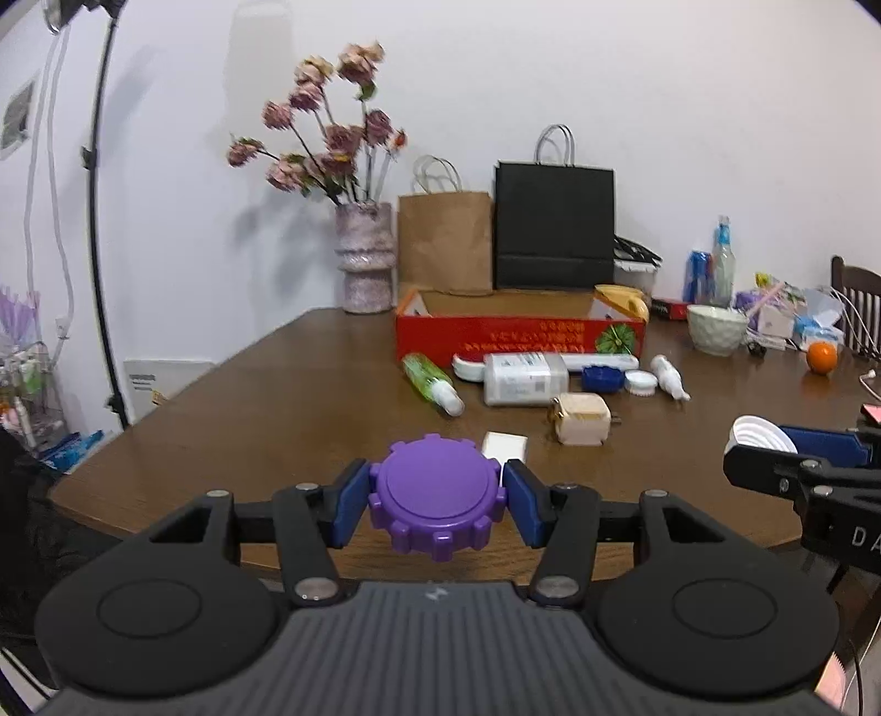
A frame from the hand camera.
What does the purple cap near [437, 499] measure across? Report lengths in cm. 4.6 centimeters.
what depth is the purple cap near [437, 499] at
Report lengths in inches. 5.2 inches.
